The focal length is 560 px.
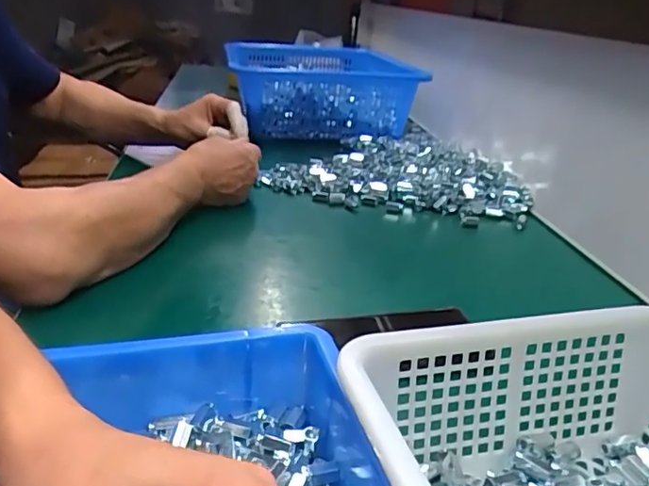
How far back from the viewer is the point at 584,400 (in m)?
0.35

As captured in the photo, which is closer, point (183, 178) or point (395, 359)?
point (395, 359)

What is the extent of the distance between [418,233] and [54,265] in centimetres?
41.7

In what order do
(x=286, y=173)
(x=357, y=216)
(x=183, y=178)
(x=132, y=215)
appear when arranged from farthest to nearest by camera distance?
(x=286, y=173) > (x=357, y=216) > (x=183, y=178) > (x=132, y=215)

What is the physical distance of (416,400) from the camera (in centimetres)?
31.6

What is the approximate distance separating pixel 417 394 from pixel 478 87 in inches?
29.70

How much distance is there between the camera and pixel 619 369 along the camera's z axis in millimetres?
354

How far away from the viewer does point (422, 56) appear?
1.25 m

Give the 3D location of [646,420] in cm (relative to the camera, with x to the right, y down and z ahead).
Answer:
(20.3, 11.2, 35.2)

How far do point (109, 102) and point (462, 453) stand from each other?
748 millimetres

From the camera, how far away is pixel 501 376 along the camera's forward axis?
32.9 cm

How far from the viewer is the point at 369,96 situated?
3.373ft

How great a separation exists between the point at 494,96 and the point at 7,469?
91.5 centimetres

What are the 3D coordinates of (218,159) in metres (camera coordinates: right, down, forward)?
(-0.126, -0.098, 0.665)

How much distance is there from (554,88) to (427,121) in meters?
0.38

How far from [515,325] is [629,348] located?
8.4 centimetres

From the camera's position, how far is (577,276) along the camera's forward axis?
0.63m

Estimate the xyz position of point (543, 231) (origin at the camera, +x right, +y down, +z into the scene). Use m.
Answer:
(0.261, -0.014, 0.675)

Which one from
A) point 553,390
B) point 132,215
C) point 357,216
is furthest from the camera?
point 357,216

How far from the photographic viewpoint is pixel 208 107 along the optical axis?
78.4cm

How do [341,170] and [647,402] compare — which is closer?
[647,402]

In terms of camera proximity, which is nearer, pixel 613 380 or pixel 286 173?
pixel 613 380

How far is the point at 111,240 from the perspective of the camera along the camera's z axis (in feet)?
1.60
